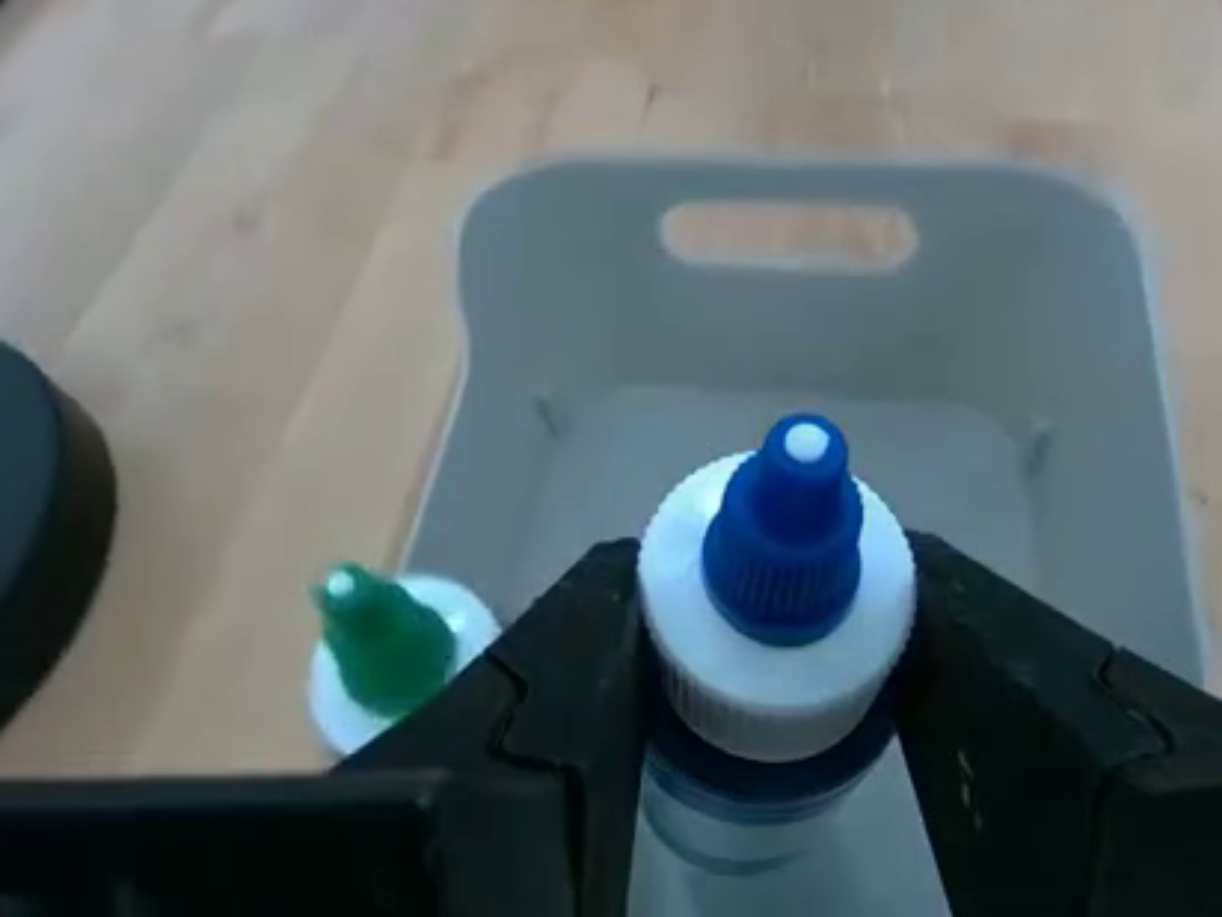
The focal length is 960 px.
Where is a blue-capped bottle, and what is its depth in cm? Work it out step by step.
Position in the image: (781, 577)
Opposite edges: (652, 645), (904, 639)
Size in the image = √((904 − 652)² + (645 − 639)²) = 252 px
Real size ≈ 2.2 cm
Depth = focal length × real size ÷ size in the image = 960 × 2.2 ÷ 252 = 8.4 cm
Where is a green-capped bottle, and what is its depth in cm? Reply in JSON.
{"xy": [378, 648], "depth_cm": 11.5}
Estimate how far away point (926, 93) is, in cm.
32.6
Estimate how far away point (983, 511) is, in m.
0.232
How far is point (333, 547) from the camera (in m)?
0.254
